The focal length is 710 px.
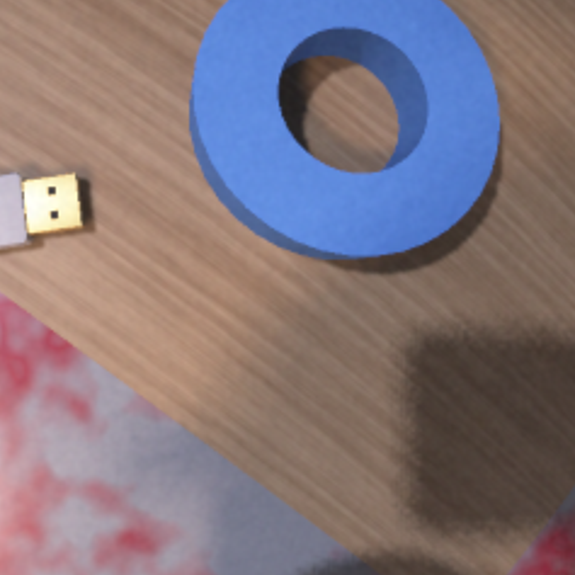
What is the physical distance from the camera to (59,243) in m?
0.151

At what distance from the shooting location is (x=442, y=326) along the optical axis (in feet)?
0.547

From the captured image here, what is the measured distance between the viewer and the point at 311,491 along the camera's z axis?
0.161 m

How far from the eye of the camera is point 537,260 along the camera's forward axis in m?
0.172

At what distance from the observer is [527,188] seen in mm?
172

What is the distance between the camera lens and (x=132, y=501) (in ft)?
0.503

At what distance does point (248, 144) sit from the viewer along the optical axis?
140 millimetres
